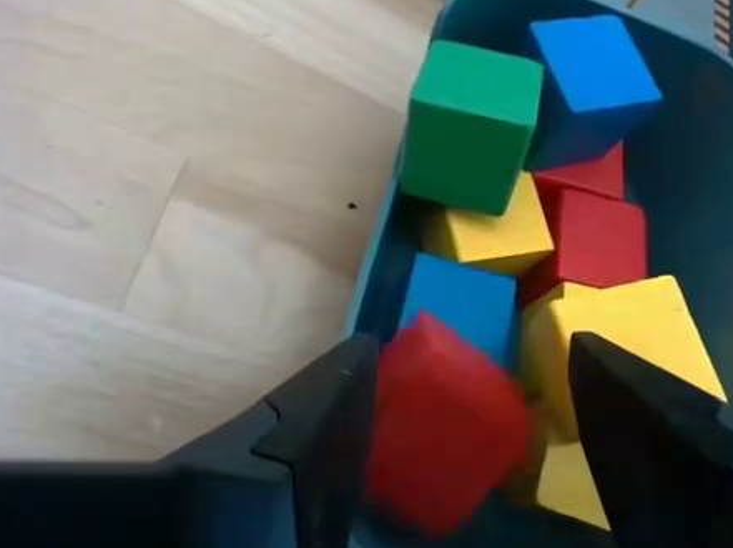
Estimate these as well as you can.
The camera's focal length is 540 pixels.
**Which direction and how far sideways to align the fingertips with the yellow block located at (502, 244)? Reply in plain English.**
Roughly 1.1 cm right.

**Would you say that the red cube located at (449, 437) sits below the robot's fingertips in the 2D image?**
Yes.

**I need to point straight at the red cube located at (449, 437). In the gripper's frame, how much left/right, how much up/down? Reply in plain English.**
You'd move 0.4 cm left and 2.9 cm down.

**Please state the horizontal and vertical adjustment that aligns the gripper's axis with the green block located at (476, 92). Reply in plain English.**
I'd say 0.2 cm right and 4.8 cm up.

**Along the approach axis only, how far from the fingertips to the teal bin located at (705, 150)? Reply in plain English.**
7.7 cm or so.

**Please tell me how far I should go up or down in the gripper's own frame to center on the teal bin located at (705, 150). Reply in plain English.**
The gripper should go 2.8 cm up.

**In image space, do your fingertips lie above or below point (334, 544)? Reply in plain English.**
In the image, the fingertips are above point (334, 544).

